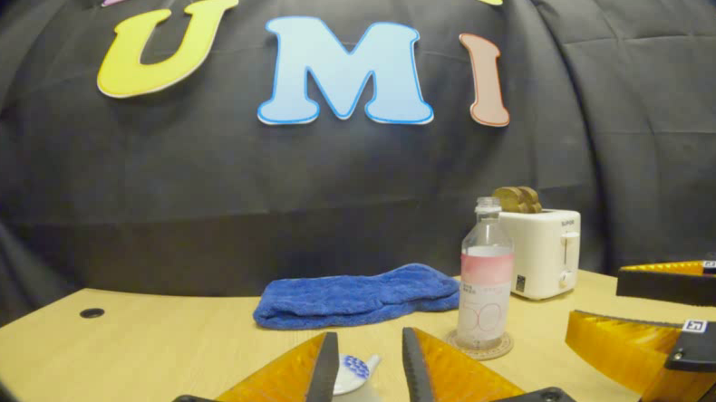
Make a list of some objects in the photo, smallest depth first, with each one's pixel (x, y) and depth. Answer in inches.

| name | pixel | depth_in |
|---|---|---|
| clear plastic bottle | [487, 251] | 11.5 |
| white toaster | [546, 244] | 15.8 |
| blue towel | [343, 300] | 17.4 |
| colorful letter cutout | [384, 53] | 23.3 |
| colorful letter cutout | [488, 109] | 26.6 |

